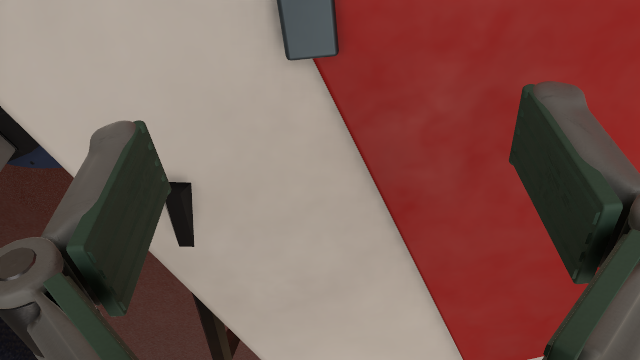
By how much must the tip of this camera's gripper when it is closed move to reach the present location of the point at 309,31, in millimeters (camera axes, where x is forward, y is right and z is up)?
(132, -9, 68)

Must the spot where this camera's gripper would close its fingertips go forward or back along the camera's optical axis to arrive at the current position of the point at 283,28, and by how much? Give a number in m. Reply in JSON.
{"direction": "forward", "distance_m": 0.131}

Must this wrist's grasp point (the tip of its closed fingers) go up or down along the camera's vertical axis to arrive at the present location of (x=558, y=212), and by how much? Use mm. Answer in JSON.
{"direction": "down", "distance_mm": 18}

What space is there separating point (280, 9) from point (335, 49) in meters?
0.037

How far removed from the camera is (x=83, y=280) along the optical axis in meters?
0.110

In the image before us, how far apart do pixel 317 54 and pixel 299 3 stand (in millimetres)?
30

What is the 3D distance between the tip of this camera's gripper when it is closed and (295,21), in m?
0.148

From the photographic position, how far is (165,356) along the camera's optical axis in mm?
1861

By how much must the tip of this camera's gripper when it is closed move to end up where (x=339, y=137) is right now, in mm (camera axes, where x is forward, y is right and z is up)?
(196, 9, 17)

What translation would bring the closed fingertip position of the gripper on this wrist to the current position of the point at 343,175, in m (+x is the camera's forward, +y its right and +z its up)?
(0.218, 0.013, -0.008)

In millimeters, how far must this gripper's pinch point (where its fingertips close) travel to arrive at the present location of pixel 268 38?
168

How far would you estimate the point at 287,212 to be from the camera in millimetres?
378

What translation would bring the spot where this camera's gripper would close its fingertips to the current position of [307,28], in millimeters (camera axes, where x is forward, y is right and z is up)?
(131, -10, 69)

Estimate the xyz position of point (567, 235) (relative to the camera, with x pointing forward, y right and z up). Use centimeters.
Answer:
(10.7, 5.3, -1.2)

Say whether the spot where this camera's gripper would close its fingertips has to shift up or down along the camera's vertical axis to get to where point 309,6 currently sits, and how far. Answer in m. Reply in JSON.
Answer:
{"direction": "up", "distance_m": 0.078}

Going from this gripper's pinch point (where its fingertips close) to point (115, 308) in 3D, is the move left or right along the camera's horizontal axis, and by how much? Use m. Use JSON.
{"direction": "left", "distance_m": 0.049}

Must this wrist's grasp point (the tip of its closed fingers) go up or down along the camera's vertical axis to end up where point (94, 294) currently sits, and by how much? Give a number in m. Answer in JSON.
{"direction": "down", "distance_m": 0.037}

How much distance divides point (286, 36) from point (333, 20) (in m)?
0.027

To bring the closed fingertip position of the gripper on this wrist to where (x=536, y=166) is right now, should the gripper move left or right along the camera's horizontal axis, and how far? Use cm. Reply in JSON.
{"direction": "right", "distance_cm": 4.9}

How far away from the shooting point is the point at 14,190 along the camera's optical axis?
4.274ft
